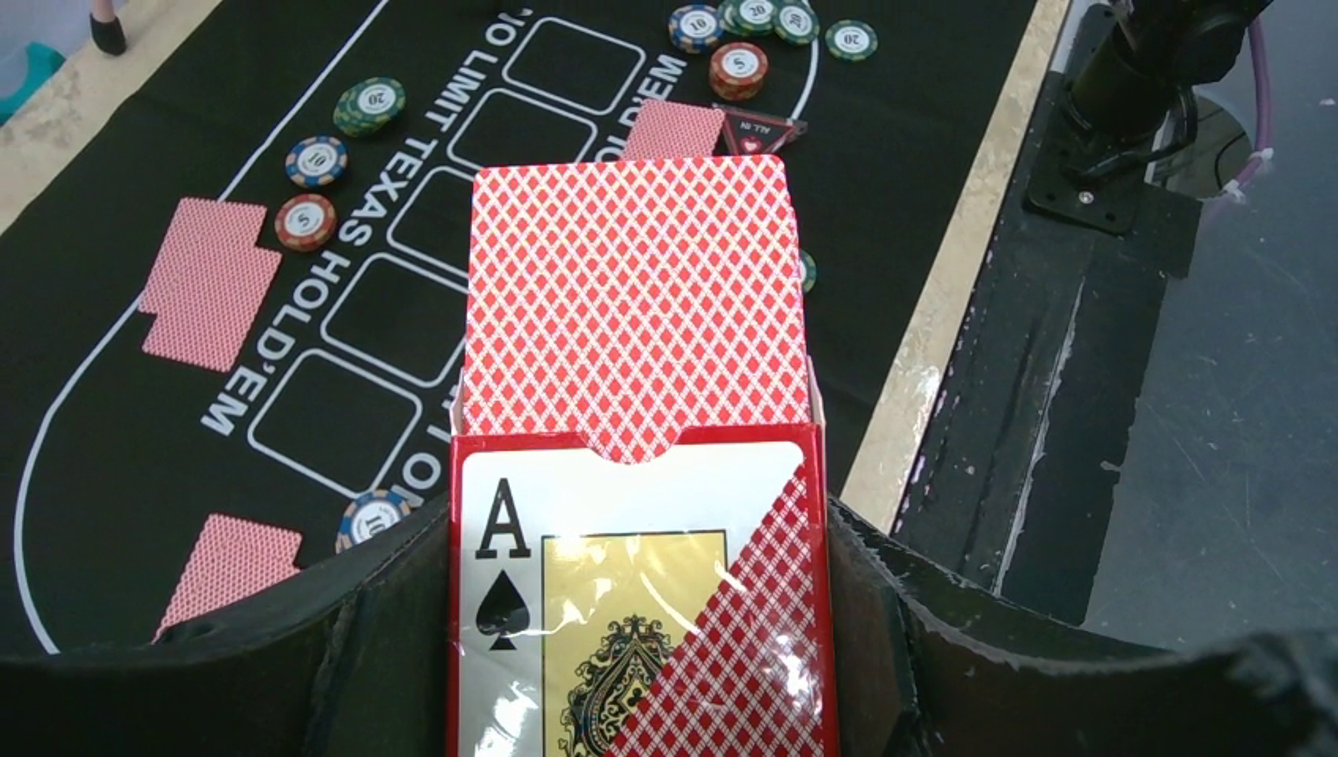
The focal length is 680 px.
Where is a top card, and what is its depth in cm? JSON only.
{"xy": [633, 322], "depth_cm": 12.5}
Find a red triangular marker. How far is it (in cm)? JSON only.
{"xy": [759, 133], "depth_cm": 48.5}
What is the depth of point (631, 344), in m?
0.123
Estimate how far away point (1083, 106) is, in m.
0.469
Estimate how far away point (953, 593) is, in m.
0.086
